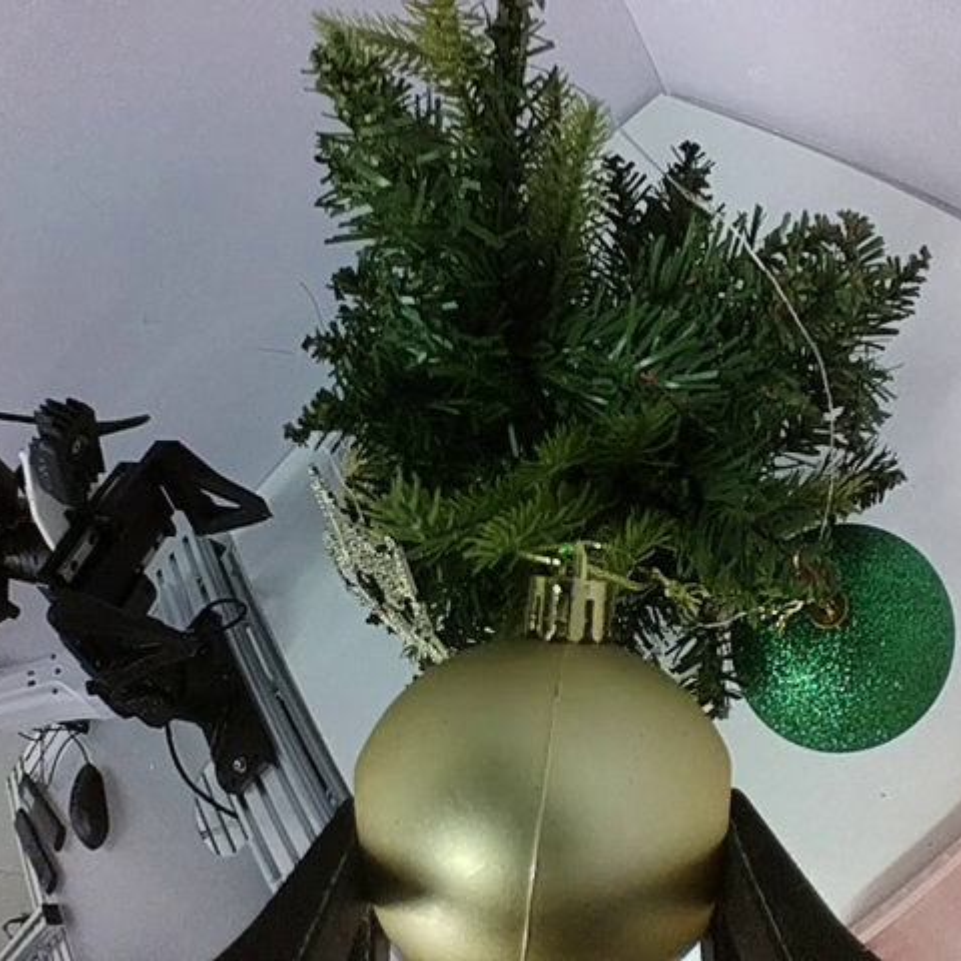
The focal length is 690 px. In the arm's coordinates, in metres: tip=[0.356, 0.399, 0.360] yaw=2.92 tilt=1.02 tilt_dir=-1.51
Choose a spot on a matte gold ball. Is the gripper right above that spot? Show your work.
Matte gold ball: at (545, 803)
Going straight down, the gripper lands at: (786, 809)
Error right in the image ≈ 0.011 m, after correcting for the viewing angle (in raw pixels, the point is left of the landing spot)
Error up in the image ≈ 0.004 m
Image right, in the arm's axes = (cos(yaw), sin(yaw)) = (cos(2.92), sin(2.92)) = (-0.976, 0.220)
Image up, in the arm's axes = (-sin(yaw), cos(yaw)) = (-0.220, -0.976)
Move = error right × image right + error up × image up = 0.011 × (-0.976, 0.220) + 0.004 × (-0.220, -0.976) = (-0.012, -0.001) m
Goal = tip + move = (0.356, 0.399) + (-0.012, -0.001) = (0.344, 0.398) m
Length of the move = √((-0.012)² + (-0.001)²) = 0.012 m
Lined up (within 0.02 m)? 0.012 < 0.02, so yes
